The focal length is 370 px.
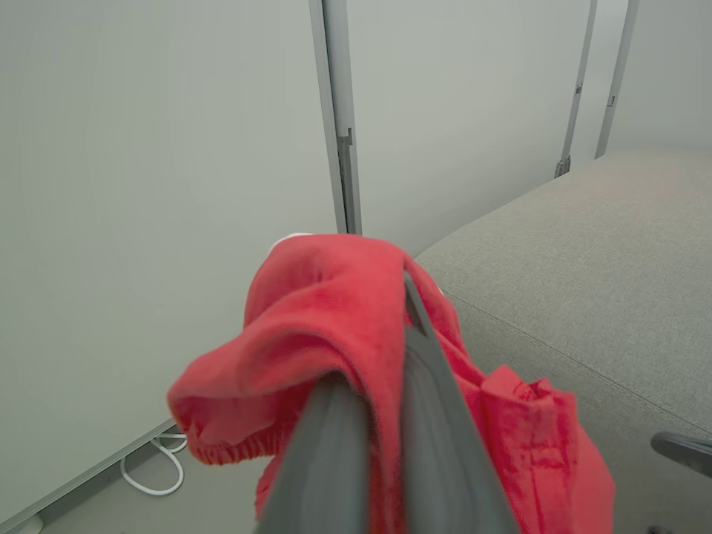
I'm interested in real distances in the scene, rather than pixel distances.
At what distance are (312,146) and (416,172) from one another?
318 mm

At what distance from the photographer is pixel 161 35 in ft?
1.614

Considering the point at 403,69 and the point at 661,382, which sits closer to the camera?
the point at 661,382

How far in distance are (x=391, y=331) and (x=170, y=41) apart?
1.952 ft

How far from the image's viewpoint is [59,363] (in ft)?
1.843

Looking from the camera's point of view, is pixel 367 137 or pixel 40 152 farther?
pixel 367 137

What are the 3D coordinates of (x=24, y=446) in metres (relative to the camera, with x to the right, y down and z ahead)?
(-0.493, 0.267, 0.568)

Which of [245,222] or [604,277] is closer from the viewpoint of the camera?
[604,277]

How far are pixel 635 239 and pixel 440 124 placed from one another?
54.4 cm

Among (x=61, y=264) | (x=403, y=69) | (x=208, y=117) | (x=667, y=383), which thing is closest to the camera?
(x=667, y=383)

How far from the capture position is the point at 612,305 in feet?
1.363

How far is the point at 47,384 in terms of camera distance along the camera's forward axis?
1.838 ft

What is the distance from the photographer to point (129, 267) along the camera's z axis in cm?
57.6

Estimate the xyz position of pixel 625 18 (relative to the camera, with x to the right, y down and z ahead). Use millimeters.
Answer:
(898, -835, 1069)

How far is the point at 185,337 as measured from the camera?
26.66 inches

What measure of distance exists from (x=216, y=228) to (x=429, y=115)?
562 mm

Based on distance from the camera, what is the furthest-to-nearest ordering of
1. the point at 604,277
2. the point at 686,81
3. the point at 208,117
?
the point at 686,81 > the point at 208,117 > the point at 604,277

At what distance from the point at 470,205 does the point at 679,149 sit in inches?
25.64

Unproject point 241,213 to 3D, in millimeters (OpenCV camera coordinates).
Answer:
(-200, -96, 662)

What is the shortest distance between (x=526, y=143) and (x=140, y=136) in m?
1.147

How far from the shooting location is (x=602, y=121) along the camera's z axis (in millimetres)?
1264

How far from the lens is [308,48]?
0.629m

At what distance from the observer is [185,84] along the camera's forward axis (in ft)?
1.748
